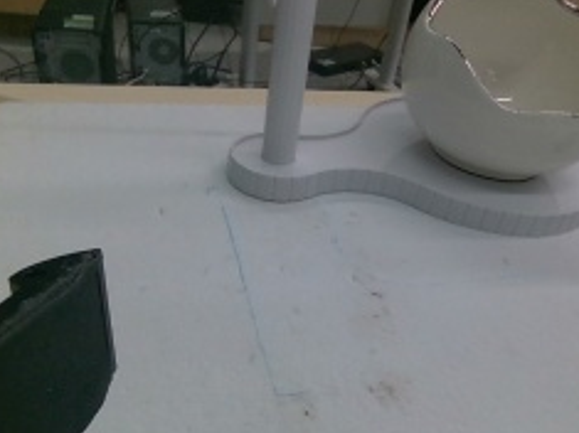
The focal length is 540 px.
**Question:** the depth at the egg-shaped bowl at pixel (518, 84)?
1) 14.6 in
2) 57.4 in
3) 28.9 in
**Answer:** 1

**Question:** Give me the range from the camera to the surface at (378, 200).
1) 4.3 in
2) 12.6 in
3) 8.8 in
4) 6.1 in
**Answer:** 2

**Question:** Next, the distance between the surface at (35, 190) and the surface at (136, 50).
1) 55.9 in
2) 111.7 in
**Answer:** 1

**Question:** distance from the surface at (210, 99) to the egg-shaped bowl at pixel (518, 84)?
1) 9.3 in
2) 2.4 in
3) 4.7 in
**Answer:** 1

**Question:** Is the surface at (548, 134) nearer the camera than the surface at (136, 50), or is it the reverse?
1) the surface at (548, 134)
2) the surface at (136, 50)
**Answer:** 1

